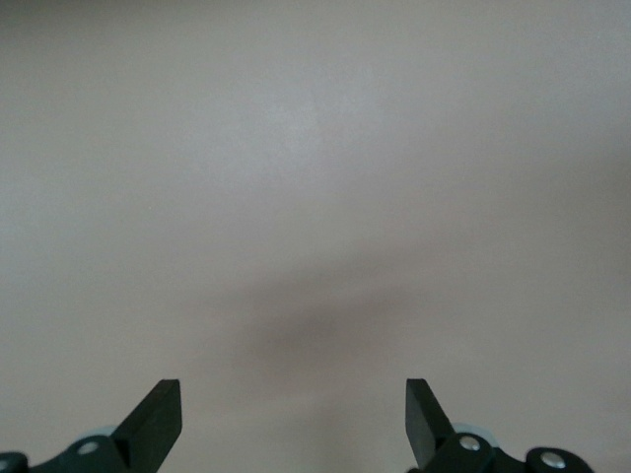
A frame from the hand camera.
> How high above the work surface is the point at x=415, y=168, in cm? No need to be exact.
It's 0 centimeters up.
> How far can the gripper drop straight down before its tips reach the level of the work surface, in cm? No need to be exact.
I'd estimate 41 centimeters.
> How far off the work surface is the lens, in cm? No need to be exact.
The camera is at 57 centimeters.
